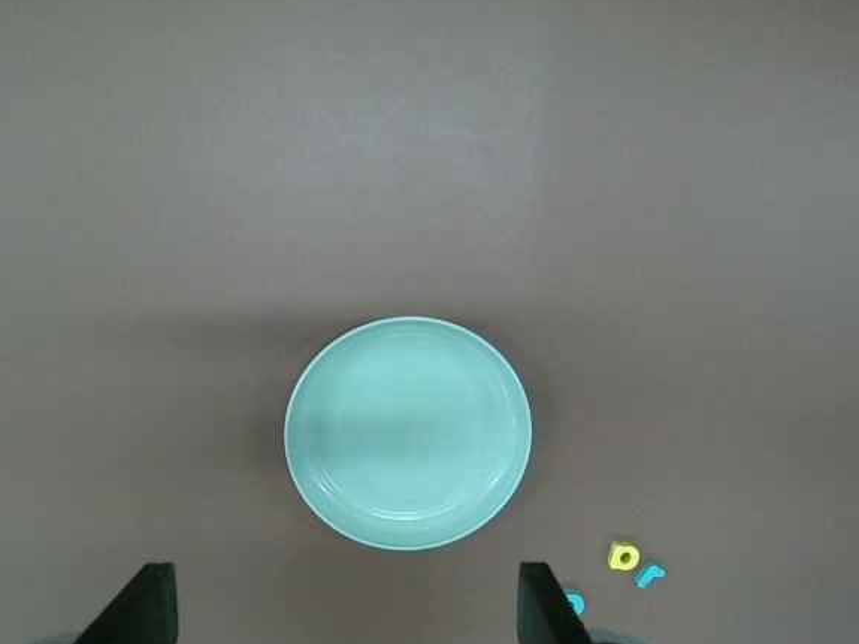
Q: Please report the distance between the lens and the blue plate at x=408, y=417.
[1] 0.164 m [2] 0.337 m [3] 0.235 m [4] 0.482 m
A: 4
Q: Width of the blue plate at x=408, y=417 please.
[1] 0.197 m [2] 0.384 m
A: 1
